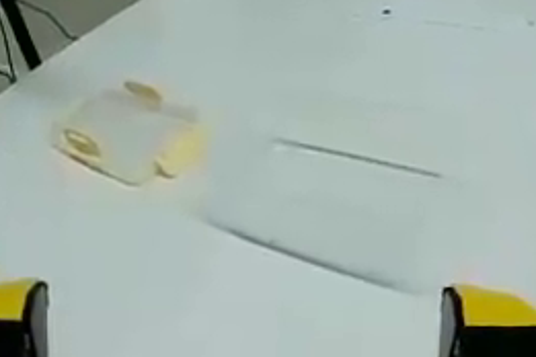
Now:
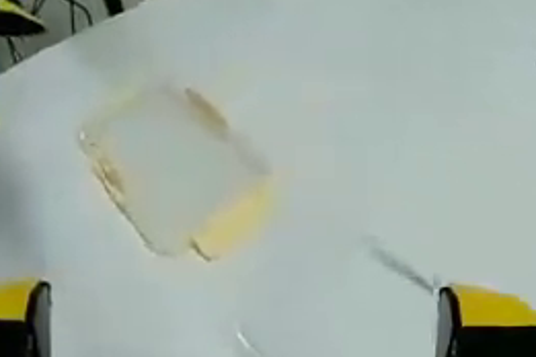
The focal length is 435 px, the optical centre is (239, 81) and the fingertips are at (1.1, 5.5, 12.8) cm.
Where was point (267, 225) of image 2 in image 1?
[207, 146]
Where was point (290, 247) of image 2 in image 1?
[227, 153]
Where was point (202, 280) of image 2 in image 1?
[170, 190]
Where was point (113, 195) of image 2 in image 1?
[89, 163]
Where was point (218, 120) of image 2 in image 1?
[154, 96]
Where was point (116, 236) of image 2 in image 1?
[97, 186]
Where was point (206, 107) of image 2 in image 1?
[143, 90]
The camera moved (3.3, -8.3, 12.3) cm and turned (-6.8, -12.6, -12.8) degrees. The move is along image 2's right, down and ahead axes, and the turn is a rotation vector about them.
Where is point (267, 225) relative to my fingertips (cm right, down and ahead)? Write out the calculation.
Same point in image 1: (207, 146)
Lens distortion: small
Corrected for the turn = (207, 146) rotated by (6.8, 12.6, 12.8) degrees = (294, 96)
Disparity in y = 96 - 225 = -129 px
Pixels from centre = 96 - 81 = 15 px
Depth = (focal length * move down - pixels from centre * move ahead) / disparity = (435 * (-8.3) - 15 * 12.3) / (-129) = (-3610.5 - 184.5) / (-129) = -3795 / (-129) = 29.4 cm
Right of the camera ~ 2.0 cm
Down from the camera ~ 10.1 cm
From the fingertips = (right, down, depth) - fingertips = (2.0, 10.1, 29.4) - (1.1, 5.5, 12.8) = (0.9, 4.6, 16.6) cm
Would the fingertips close on that exact spot? no
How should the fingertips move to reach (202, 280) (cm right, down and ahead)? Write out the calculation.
Same point in image 1: (170, 190)
Lens distortion: too large to triangulate
Estimated depth ~ 25.5 cm
Right of the camera ~ -2.3 cm
Down from the camera ~ 12.6 cm
From the fingertips = (right, down, depth) - fingertips = (-2.3, 12.6, 25.5) - (1.1, 5.5, 12.8) = (-3.4, 7.1, 12.7) cm
Would the fingertips close on that exact spot? no
